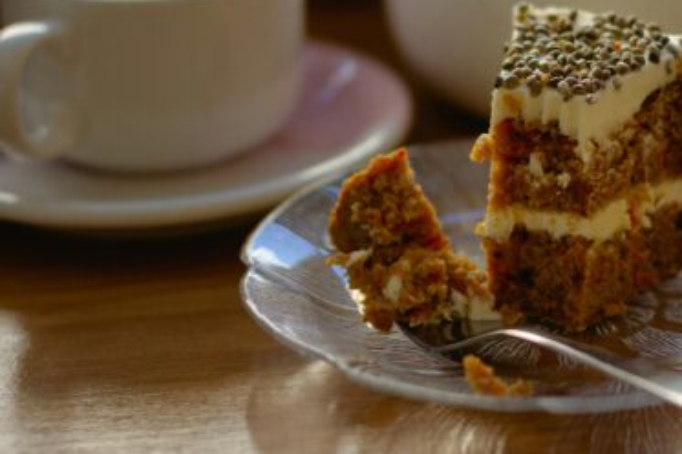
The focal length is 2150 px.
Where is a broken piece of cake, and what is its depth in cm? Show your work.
Position in the image: (591, 165)
Edge pixels: (569, 326), (613, 15)
Size in the image = √((613 - 569)² + (326 - 15)²) = 314 px
True size ≈ 9.6 cm
Distance = focal length × true size / size in the image = 2150 × 9.6 / 314 = 65.7 cm
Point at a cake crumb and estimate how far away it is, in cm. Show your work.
Position in the image: (490, 379)
Edge pixels: (463, 368), (529, 394)
Size in the image = √((529 - 463)² + (394 - 368)²) = 71 px
True size ≈ 2.0 cm
Distance = focal length × true size / size in the image = 2150 × 2.0 / 71 = 60.6 cm
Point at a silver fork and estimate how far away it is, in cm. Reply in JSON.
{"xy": [628, 372], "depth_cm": 58.9}
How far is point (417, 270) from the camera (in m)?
0.65
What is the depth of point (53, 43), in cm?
70.0
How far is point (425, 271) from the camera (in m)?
0.65
